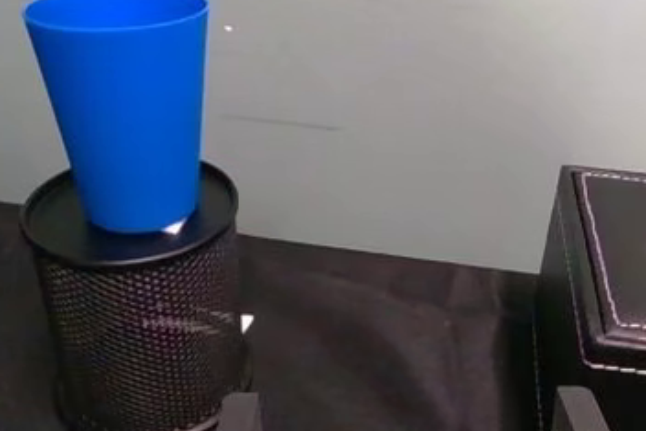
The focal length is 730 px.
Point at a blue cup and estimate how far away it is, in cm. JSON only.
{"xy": [118, 46], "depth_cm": 22.9}
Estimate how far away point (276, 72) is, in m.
0.683
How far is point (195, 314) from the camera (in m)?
0.280
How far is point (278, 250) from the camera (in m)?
0.431
